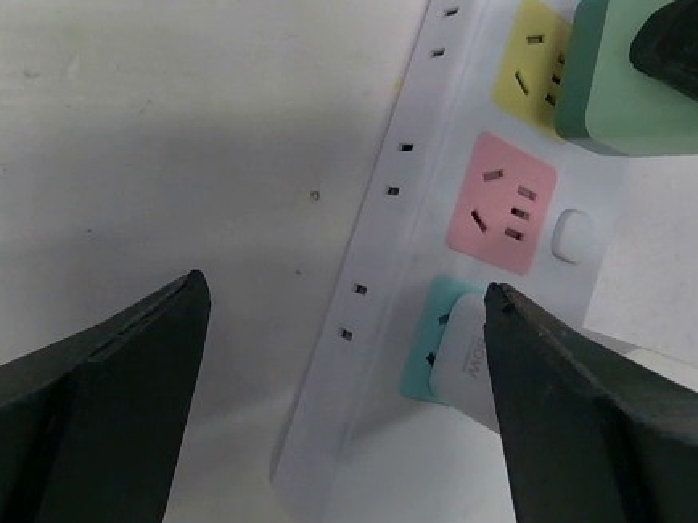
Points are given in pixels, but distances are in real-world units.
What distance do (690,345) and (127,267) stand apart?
0.809 ft

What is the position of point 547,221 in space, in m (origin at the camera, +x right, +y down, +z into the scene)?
(0.060, -0.012, 0.186)

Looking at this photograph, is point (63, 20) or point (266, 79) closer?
point (63, 20)

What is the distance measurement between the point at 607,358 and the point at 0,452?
0.269 feet

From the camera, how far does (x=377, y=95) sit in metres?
0.19

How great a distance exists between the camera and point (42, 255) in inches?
5.93

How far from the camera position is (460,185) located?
0.17 meters

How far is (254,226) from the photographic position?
17.5 centimetres

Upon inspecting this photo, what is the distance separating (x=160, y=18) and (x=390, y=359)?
10.5 cm

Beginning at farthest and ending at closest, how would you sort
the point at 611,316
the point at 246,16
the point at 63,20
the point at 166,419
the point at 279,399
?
1. the point at 611,316
2. the point at 279,399
3. the point at 246,16
4. the point at 63,20
5. the point at 166,419

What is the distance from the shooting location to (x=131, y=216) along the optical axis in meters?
0.16

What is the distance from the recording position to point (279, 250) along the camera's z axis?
0.588 feet

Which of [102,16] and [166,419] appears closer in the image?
[166,419]

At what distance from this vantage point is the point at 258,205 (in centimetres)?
17.4

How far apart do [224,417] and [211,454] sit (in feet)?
0.04

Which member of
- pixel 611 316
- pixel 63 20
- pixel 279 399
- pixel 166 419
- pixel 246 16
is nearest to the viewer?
pixel 166 419

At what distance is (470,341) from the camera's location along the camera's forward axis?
0.542ft

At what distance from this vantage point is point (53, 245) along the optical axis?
0.15 meters

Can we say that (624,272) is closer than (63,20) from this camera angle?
No

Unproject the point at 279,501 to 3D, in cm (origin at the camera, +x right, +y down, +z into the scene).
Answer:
(-2.0, 7.0, 19.0)

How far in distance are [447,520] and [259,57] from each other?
14.4 centimetres

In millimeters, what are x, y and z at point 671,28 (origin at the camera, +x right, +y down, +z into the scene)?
(71, -51, 132)

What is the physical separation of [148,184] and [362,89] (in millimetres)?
68
